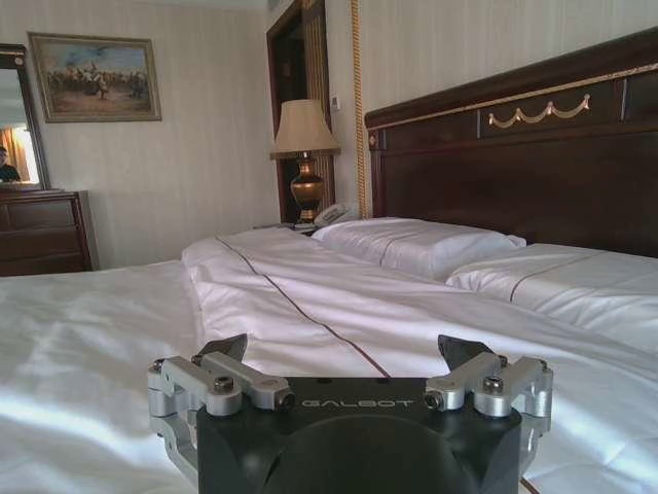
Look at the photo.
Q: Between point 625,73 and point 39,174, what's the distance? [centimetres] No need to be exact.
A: 346
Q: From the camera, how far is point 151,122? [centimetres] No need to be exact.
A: 325
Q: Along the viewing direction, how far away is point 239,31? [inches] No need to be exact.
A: 134
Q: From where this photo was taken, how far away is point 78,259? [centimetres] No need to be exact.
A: 276
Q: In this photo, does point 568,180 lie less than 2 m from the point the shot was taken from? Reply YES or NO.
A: YES
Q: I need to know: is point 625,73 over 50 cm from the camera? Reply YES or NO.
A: YES
